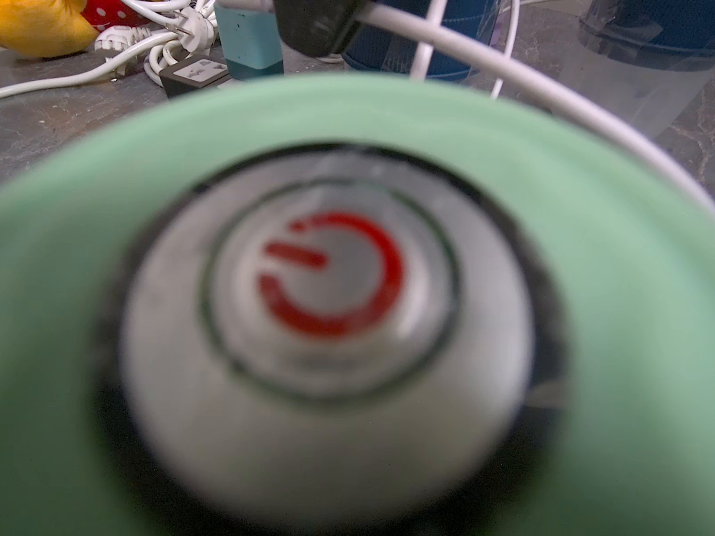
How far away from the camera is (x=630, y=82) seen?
0.20m

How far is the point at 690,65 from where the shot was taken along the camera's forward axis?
0.19 metres

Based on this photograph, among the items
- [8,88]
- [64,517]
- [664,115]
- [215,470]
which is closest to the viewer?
[215,470]

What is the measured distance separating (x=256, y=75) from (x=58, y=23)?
0.879ft

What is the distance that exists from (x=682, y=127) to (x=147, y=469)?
0.40 meters

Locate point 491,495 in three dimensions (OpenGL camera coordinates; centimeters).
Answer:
(4.3, -6.9, -10.3)

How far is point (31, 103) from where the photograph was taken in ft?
0.83

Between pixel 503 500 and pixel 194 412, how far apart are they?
0.10 meters

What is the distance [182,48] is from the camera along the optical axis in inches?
11.26

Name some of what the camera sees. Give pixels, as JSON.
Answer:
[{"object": "silver button", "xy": [327, 324]}]

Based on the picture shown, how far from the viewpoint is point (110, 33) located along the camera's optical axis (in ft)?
0.91

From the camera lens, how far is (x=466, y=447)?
10.0 centimetres

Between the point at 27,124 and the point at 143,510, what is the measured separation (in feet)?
1.09

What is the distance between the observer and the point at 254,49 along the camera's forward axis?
20.4 centimetres

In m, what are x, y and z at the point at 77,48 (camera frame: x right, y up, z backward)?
(-0.326, 0.239, -0.321)

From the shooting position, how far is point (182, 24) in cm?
27.0

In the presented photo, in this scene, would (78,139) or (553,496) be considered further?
(78,139)

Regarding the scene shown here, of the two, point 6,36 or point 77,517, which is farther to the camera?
point 6,36
